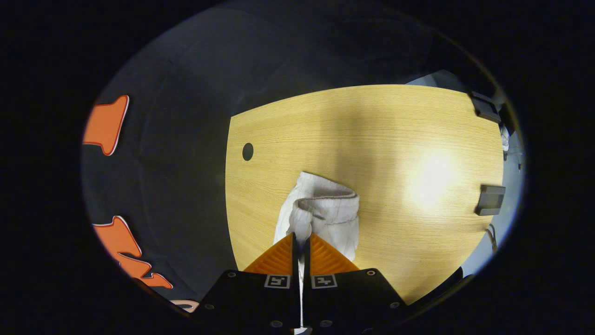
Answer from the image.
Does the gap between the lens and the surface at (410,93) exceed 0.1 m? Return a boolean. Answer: True
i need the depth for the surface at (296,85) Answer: Approx. 0.538 m.
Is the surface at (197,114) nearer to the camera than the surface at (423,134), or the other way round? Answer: The surface at (423,134).
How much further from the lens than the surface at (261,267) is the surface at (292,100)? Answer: Approx. 0.257 m.
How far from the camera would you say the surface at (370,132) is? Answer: Approx. 0.235 m.
